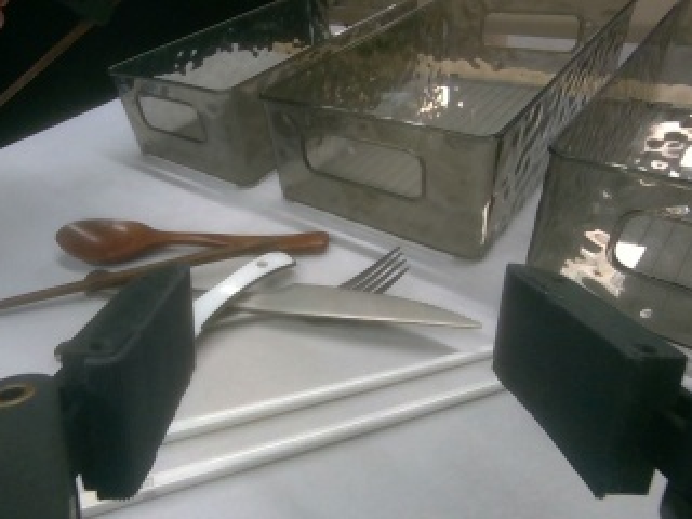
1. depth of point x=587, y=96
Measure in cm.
roughly 34.1 cm
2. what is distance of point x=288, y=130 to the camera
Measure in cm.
roughly 29.2 cm
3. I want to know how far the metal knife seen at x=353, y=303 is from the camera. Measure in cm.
roughly 23.4 cm
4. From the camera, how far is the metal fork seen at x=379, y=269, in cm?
roughly 27.0 cm
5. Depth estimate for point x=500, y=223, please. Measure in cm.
roughly 27.5 cm
